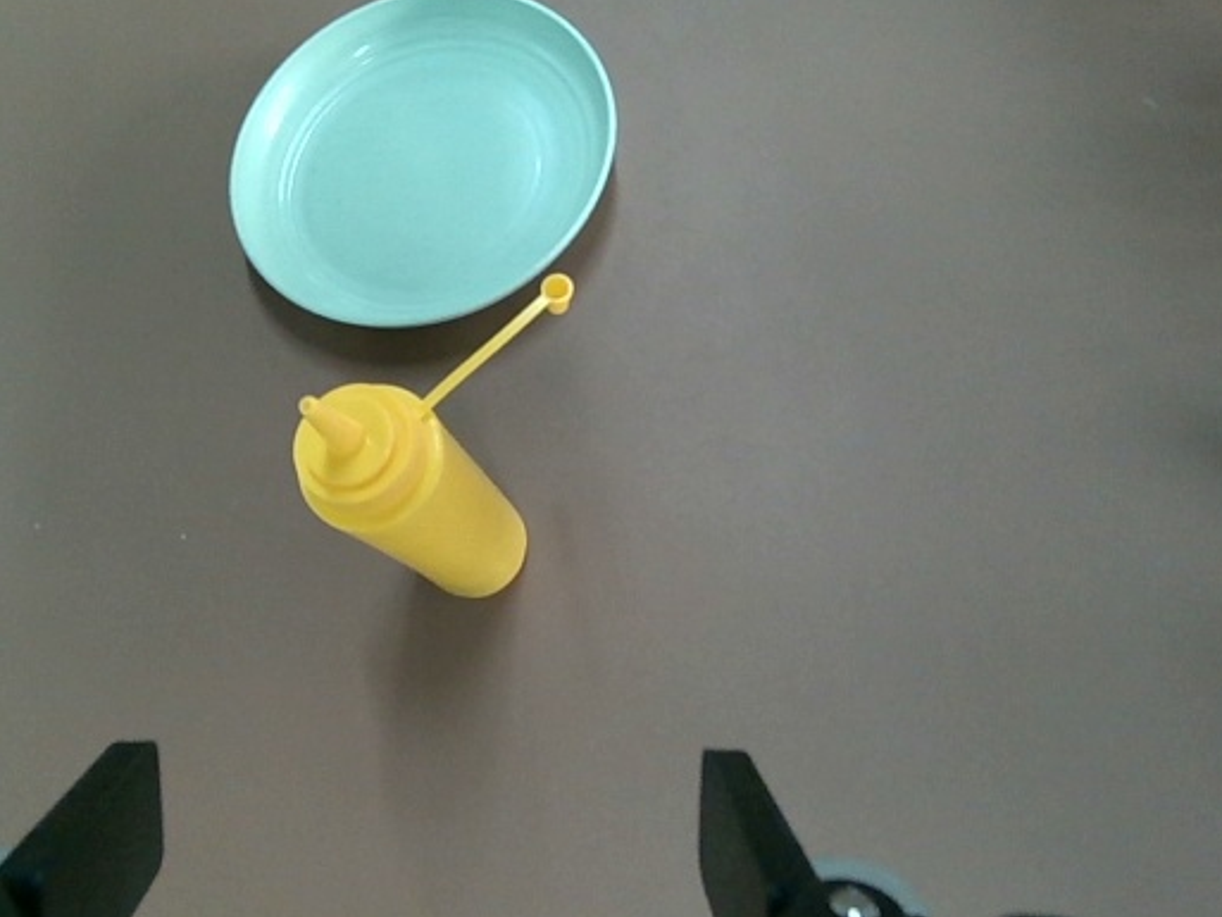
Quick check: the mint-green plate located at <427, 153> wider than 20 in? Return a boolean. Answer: False
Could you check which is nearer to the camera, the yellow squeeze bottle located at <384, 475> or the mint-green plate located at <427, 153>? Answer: The yellow squeeze bottle
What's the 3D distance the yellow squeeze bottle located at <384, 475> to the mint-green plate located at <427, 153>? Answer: 0.263 m
